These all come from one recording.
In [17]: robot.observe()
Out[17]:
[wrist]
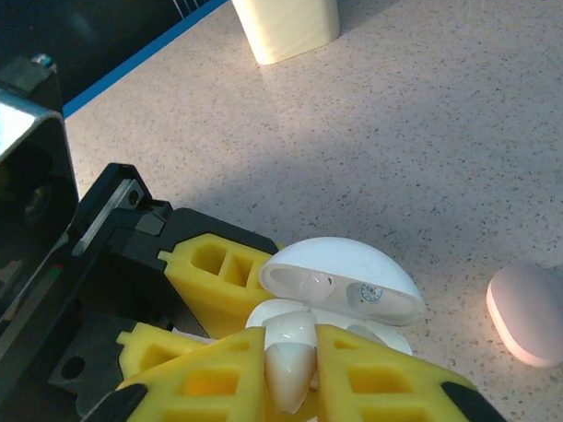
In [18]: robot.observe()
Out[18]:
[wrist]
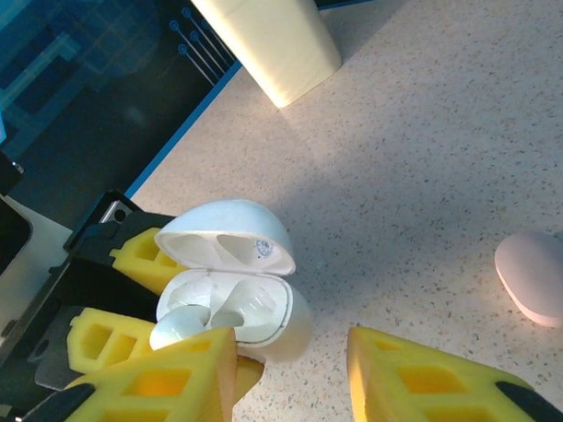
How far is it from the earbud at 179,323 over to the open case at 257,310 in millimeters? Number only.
22
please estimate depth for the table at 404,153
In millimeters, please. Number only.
358
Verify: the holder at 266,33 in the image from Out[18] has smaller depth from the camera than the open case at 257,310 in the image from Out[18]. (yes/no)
no
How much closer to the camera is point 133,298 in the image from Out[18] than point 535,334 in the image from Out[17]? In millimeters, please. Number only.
39
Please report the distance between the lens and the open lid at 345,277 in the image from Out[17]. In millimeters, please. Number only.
94
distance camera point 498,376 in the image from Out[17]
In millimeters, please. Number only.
212
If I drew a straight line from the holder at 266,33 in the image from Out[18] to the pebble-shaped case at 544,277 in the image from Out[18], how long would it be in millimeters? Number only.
404
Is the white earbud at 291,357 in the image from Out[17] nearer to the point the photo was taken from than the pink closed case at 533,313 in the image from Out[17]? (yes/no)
yes
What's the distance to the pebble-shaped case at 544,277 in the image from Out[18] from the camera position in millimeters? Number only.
208
